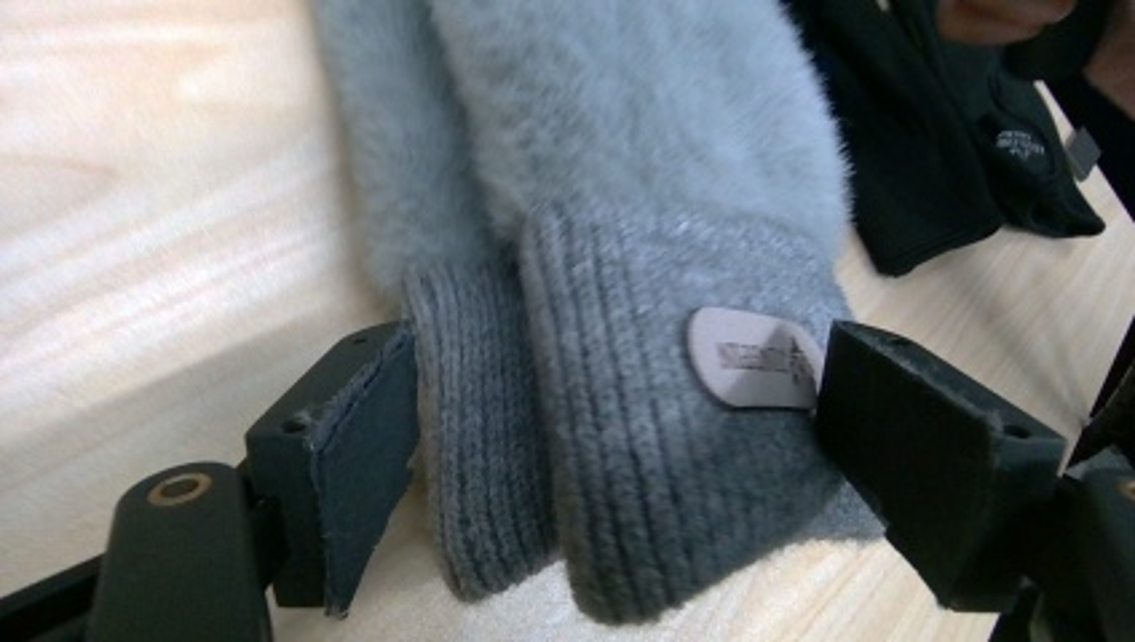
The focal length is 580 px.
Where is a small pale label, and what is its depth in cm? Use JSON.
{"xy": [753, 354], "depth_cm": 10.6}
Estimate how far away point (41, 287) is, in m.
0.104
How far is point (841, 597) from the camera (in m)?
0.166
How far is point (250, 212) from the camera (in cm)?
12.4
